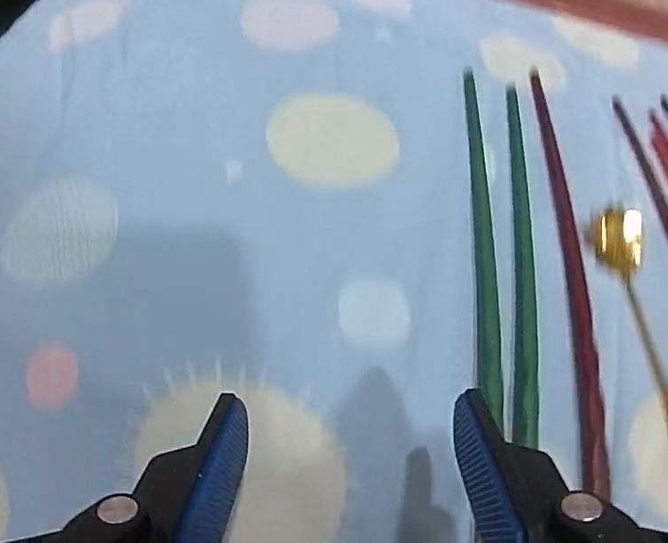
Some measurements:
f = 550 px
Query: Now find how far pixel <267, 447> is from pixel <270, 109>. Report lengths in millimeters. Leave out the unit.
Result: 139
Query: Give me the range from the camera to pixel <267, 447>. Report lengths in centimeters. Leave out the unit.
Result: 14.9
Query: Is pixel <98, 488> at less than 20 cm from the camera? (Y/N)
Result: Y
